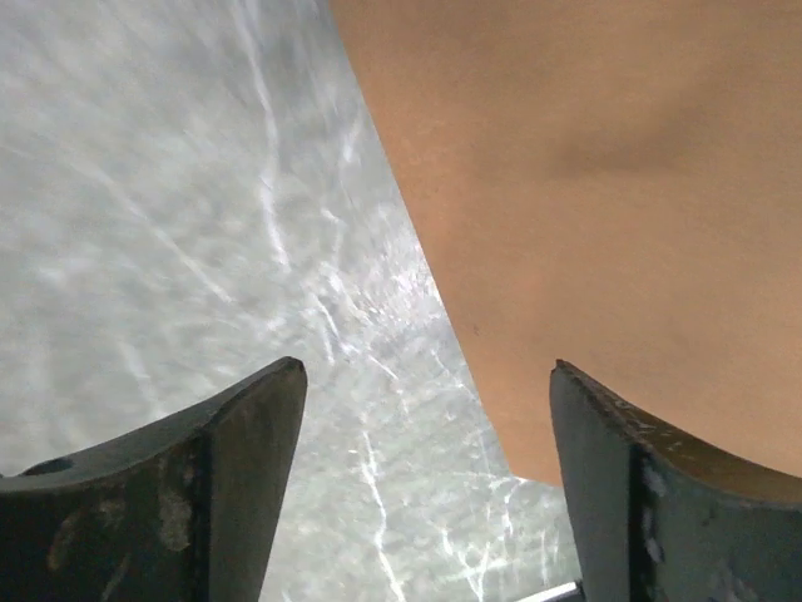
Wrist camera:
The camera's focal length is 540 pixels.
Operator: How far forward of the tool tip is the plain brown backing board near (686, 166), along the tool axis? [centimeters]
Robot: 6.0 cm.
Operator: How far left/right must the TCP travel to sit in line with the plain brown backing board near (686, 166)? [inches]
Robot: 3.2 in to the right.
